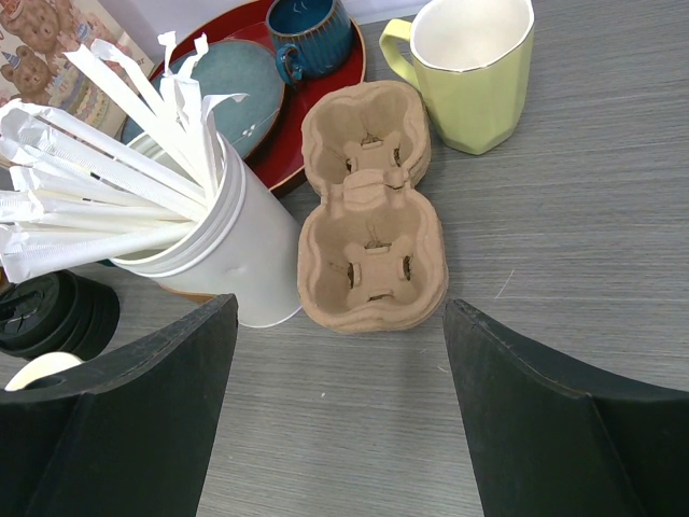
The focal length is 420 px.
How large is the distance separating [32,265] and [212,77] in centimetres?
37.1

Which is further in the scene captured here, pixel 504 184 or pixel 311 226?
pixel 504 184

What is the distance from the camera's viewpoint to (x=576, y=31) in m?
0.391

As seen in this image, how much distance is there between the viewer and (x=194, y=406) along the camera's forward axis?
0.109 metres

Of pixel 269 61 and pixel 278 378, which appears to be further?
pixel 269 61

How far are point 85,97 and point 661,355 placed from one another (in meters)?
0.629

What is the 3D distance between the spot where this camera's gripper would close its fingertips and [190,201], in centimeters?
16.5

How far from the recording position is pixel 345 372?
0.335m

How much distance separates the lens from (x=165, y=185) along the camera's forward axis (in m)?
0.263

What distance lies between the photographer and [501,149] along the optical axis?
0.368m

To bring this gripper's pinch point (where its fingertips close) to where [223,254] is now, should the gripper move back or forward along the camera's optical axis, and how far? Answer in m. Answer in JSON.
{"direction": "forward", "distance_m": 0.118}

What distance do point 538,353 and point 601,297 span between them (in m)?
0.249

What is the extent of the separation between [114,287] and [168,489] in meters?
0.413

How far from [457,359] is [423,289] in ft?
0.519

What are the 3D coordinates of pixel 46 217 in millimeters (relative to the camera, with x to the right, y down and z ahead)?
(-161, -22, 224)

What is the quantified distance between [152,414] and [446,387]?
25.7cm

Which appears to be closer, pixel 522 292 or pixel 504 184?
pixel 522 292

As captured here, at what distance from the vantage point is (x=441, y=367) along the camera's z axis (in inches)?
12.35

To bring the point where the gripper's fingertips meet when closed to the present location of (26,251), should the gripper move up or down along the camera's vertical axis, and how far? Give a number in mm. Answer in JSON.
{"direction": "up", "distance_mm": 21}

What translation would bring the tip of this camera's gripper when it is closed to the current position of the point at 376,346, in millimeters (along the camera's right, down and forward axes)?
(27, 52, 186)

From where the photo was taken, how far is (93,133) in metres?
0.225

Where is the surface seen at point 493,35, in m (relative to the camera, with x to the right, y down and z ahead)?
(0.113, -0.172, 0.322)

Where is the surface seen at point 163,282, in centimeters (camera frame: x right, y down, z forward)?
(-11.9, 1.6, 27.4)

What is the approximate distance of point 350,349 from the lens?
0.341 m

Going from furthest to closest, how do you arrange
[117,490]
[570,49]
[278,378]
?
[570,49] > [278,378] > [117,490]

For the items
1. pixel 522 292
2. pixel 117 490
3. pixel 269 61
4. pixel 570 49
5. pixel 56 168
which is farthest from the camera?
pixel 269 61

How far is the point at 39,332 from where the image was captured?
0.369m
